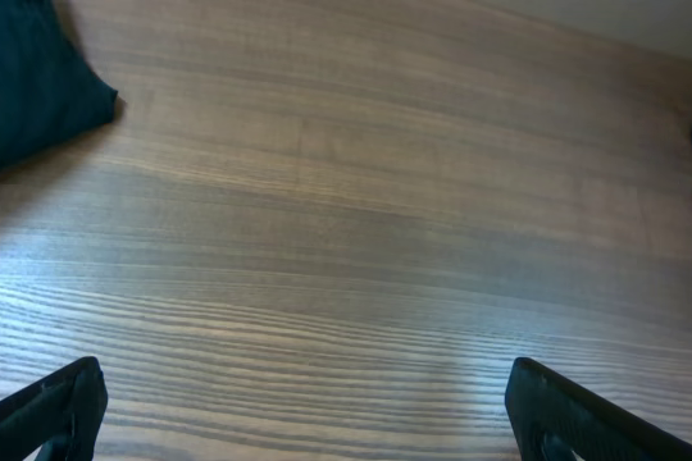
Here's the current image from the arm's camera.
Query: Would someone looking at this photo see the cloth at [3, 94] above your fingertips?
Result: Yes.
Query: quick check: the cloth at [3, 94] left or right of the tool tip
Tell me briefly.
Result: My answer: left.
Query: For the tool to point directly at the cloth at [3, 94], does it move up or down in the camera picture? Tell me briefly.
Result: Needs to go up.
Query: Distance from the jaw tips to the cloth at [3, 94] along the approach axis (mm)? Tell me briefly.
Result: Around 278 millimeters to go.
